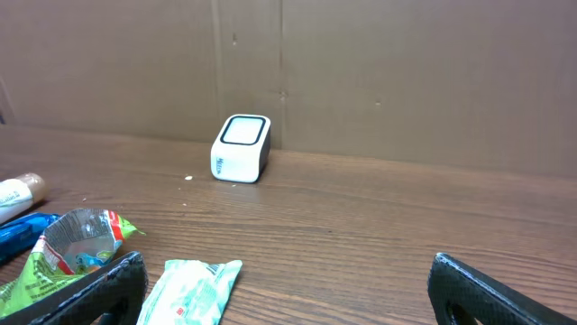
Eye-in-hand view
What's the range from the camera to the blue packet at (x=21, y=231)? -> 35.1cm
How far is the green packet at (x=78, y=243) from my fingertips? -> 31.1cm
Could you tell me how far to the left or right the blue packet at (x=21, y=231) is from the fingers? -> 32.2cm to the left
